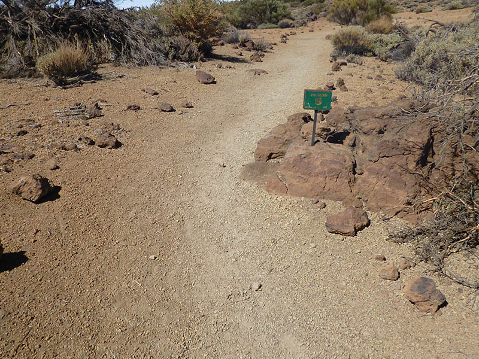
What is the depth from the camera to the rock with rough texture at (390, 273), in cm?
329.3
